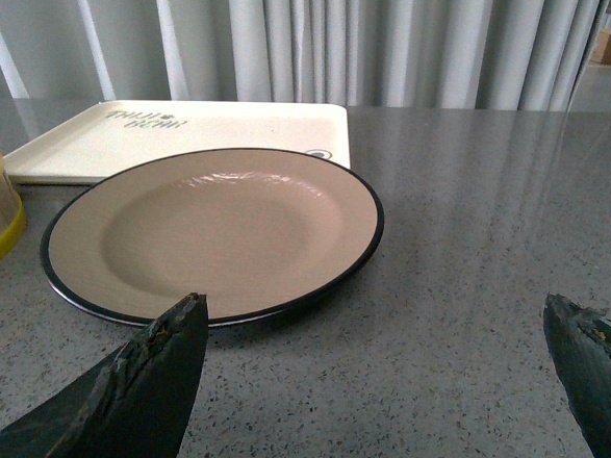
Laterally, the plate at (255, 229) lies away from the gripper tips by 2.8 in left.
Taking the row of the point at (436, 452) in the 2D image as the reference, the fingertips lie above it.
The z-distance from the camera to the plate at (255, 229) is 13.1 in.
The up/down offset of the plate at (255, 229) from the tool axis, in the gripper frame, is 4.3 in down.
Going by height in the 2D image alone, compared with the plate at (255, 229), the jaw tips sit lower.
